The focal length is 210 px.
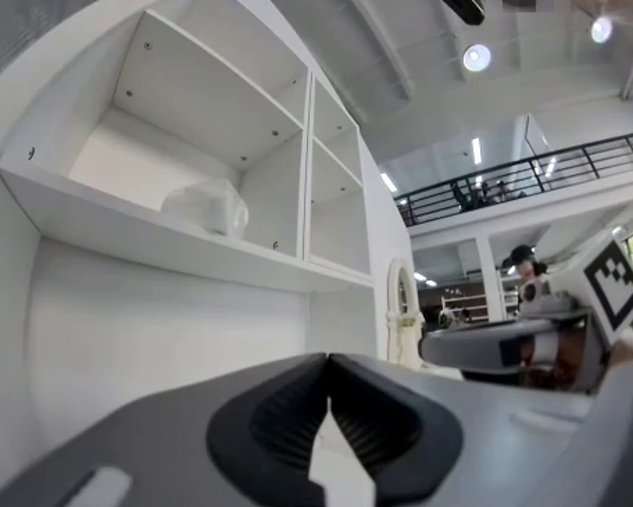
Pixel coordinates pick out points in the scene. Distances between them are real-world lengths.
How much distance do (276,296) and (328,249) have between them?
0.222 metres

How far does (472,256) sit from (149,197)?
5.409 meters

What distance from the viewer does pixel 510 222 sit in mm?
2931

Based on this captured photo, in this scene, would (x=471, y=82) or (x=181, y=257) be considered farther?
(x=471, y=82)

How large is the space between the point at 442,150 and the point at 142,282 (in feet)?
20.546

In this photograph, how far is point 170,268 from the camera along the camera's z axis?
0.371 meters

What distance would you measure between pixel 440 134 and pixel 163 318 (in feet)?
20.094

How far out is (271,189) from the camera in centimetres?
45.3

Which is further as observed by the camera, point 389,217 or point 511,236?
point 511,236

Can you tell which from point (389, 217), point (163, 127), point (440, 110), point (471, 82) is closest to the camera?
point (163, 127)

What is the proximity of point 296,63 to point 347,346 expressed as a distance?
869 millimetres

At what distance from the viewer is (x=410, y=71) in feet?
10.861

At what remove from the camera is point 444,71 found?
3037 millimetres

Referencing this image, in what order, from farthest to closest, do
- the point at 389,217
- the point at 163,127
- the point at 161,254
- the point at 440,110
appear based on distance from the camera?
the point at 440,110 → the point at 389,217 → the point at 163,127 → the point at 161,254

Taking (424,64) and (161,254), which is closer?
(161,254)

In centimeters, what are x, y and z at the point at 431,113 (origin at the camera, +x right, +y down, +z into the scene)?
(268.8, -331.0, 398.9)

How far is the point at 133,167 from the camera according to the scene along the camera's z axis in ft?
1.130

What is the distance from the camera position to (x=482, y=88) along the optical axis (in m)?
3.056

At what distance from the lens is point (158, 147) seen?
1.276 ft

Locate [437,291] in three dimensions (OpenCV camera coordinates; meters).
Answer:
(3.602, 1.132, 5.655)

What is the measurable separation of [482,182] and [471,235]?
1.388 metres

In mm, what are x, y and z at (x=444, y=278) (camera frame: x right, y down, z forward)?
(3735, 744, 5508)

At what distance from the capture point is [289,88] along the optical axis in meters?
0.566
